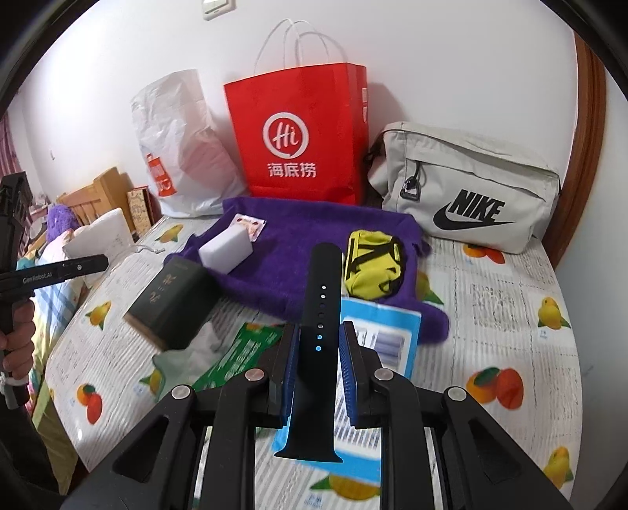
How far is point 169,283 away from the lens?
0.871 ft

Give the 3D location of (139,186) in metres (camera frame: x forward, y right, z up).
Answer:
(0.733, -0.720, 0.323)

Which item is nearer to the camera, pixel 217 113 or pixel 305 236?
pixel 305 236

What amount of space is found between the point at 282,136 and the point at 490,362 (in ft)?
1.477

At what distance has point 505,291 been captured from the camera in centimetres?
28.2

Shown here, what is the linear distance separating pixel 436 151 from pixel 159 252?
0.544 meters

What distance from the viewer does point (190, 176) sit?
1.295ft

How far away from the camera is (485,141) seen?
0.298 meters

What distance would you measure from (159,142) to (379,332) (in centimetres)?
48.8

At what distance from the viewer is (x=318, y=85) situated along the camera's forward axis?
286mm

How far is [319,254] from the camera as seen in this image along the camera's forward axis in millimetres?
153

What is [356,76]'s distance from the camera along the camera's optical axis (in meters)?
0.290

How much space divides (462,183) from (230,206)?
418mm

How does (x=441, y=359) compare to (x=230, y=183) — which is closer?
(x=441, y=359)

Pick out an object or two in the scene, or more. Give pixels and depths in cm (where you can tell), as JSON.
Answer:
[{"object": "grey Nike bag", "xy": [467, 188], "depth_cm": 30.3}, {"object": "yellow pouch", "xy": [373, 268], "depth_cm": 29.0}, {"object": "dark green box", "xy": [172, 302], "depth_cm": 24.6}, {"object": "small card", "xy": [250, 225]}, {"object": "white sponge block", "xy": [225, 251], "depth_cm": 32.6}, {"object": "red paper bag", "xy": [302, 133], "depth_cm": 34.9}]

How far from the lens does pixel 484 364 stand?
21.5cm

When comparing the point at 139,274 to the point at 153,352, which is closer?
the point at 153,352

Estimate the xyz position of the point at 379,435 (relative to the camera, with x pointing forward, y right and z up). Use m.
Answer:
(0.141, 0.044, -0.123)
